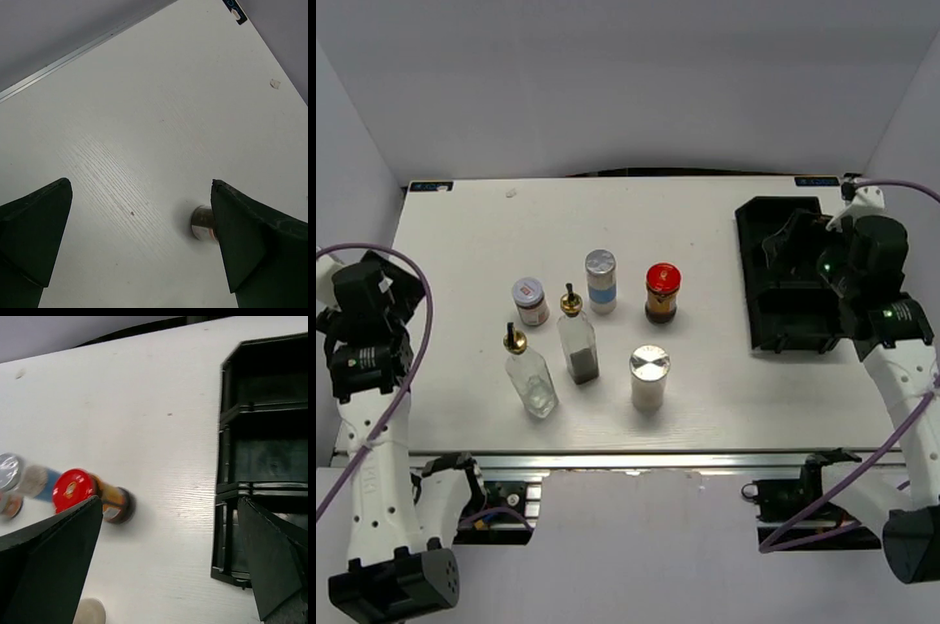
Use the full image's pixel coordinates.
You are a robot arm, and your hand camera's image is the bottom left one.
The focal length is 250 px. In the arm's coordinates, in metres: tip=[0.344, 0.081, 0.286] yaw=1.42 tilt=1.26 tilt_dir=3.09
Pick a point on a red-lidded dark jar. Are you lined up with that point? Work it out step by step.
Red-lidded dark jar: pixel (78, 490)
Spot straight below the gripper: (225, 539)
Gap right in the image ≈ -0.180 m
Gap up in the image ≈ 0.059 m
Image right, in the arm's axes = (cos(yaw), sin(yaw)) = (cos(1.42), sin(1.42)) = (0.150, 0.989)
Image up, in the arm's axes = (-sin(yaw), cos(yaw)) = (-0.989, 0.150)
Move = gap right × image right + gap up × image up = -0.180 × (0.150, 0.989) + 0.059 × (-0.989, 0.150) = (-0.085, -0.169) m
Goal = tip + move = (0.344, 0.081) + (-0.085, -0.169) = (0.259, -0.088) m
Length of the move = √((-0.085)² + (-0.169)²) = 0.189 m
Lined up (within 0.02 m)? 0.189 ≥ 0.02, so no
